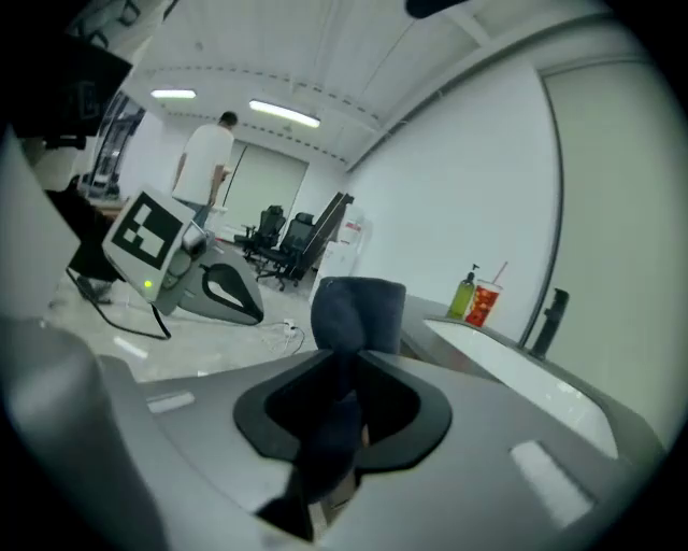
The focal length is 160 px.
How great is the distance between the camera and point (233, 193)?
315.1cm

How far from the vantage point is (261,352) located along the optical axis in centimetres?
98.9

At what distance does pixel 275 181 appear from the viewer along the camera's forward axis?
11.194 ft

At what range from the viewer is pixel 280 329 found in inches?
51.92

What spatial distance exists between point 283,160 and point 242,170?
1.015 meters

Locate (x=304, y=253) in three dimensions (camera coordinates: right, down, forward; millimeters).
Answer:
(-755, -331, 2834)

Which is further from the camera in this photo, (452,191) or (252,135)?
(252,135)

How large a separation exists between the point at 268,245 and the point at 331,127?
262.5cm

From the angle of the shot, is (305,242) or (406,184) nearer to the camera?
(406,184)

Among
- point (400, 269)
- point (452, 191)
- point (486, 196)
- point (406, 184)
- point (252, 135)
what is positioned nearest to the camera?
point (486, 196)

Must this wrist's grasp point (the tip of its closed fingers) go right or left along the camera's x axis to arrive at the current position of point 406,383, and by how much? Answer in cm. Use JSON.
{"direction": "right", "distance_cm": 3.5}

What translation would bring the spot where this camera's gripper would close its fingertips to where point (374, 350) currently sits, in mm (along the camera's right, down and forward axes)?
(28, 5, 6)

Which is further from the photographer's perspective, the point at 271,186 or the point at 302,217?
the point at 271,186

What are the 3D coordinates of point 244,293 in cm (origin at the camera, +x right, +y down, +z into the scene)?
(-13.3, 2.8, 18.9)

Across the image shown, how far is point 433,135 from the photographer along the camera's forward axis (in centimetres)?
108.7

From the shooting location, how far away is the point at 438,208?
3.045 ft

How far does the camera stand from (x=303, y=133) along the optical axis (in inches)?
115.93

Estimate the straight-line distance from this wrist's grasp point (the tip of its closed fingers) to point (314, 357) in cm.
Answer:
2.0

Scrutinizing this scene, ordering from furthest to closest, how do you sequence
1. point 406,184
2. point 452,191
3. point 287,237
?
point 287,237, point 406,184, point 452,191

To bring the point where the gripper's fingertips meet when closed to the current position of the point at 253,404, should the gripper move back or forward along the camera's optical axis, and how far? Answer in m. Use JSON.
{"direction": "back", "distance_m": 0.063}

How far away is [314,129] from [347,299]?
4060mm

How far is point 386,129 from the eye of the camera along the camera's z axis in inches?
78.75

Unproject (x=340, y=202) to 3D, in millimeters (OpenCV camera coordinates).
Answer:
(-121, -1255, 2805)

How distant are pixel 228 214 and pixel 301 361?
441.4cm

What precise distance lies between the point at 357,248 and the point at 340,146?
2908 millimetres

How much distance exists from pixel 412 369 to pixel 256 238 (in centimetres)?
283.6

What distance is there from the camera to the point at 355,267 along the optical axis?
1885 millimetres
